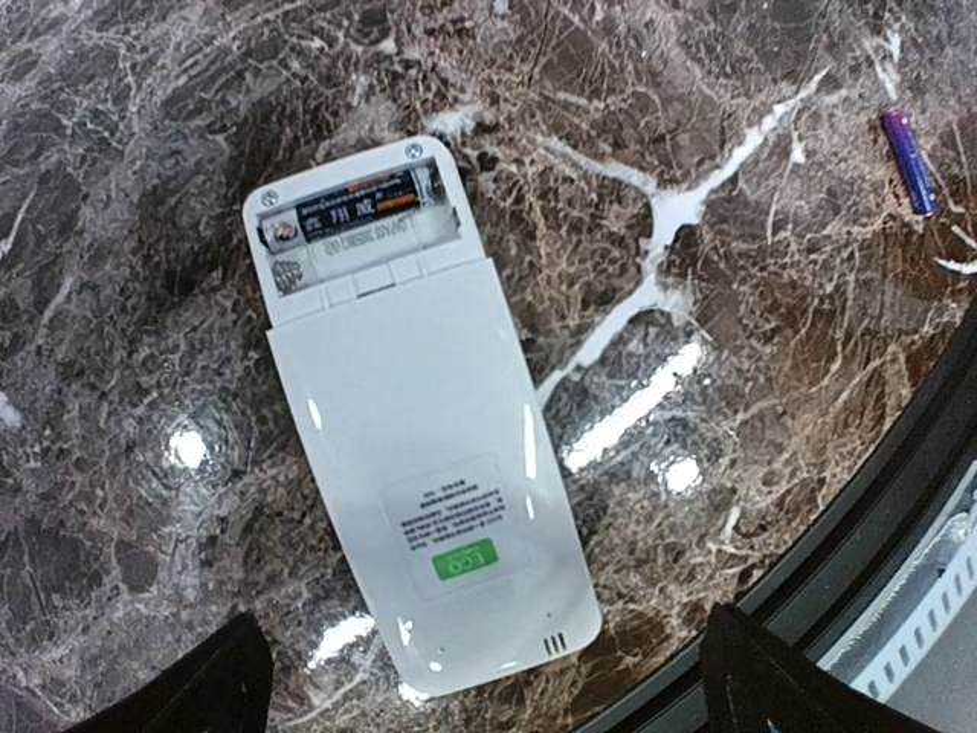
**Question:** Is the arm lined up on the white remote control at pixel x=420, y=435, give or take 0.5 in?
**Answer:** No.

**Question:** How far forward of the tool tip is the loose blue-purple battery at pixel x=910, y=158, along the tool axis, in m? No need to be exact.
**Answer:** About 0.10 m.

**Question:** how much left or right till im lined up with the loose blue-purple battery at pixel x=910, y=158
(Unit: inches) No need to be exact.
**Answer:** Right: 6 in.

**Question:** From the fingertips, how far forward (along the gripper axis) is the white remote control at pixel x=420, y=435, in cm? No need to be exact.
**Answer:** About 4 cm.

